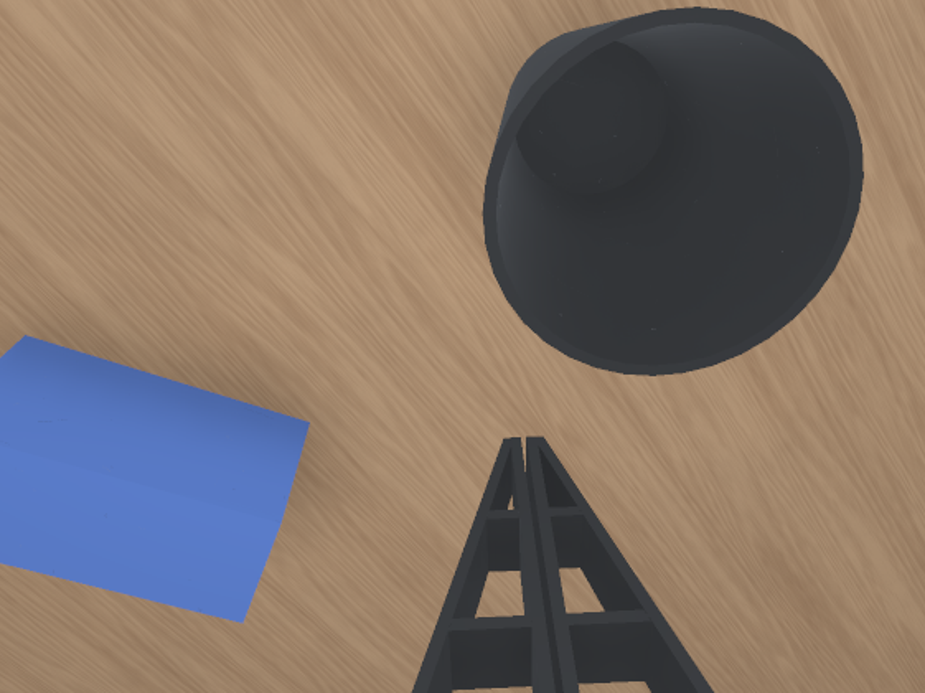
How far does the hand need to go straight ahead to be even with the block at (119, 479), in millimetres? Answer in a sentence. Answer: Moving straight along its axis, the tool tip reaches the level of the block at (119, 479) after 74 mm.
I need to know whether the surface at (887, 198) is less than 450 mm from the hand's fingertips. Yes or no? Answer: yes
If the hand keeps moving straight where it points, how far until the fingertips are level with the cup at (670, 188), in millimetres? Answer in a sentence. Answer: The remaining forward travel before the fingers are even with the cup at (670, 188) is 112 mm.
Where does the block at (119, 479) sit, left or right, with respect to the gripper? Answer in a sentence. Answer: The side of the gripper that the block at (119, 479) is on is the left.
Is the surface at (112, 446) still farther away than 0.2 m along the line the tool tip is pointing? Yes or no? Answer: no
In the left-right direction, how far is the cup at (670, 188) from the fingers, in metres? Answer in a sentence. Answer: Taken left-right from the claw, the cup at (670, 188) is located 0.058 m right.
